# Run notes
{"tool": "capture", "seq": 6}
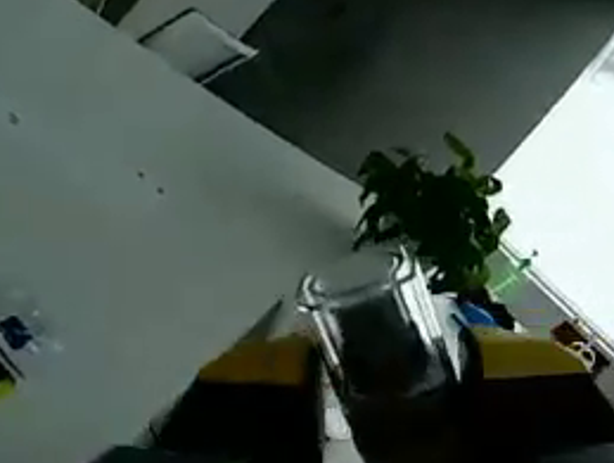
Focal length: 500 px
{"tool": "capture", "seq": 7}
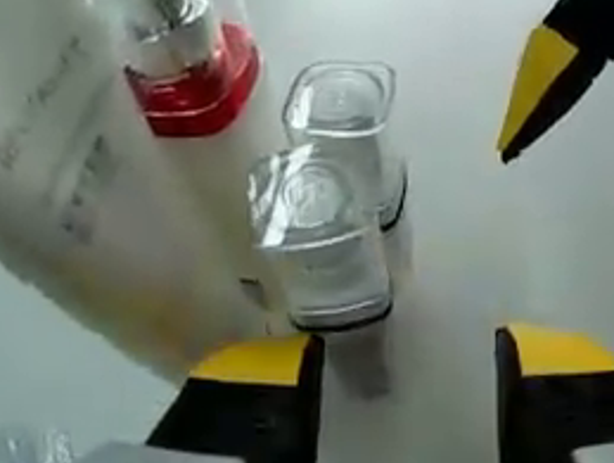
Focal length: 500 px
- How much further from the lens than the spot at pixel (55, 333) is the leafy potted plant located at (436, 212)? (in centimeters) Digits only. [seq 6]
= 65.5
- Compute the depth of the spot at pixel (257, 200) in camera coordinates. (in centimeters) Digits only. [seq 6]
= 92.3
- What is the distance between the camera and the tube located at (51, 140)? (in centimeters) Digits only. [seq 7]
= 8.1
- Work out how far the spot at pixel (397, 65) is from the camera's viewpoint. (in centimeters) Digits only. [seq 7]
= 31.4
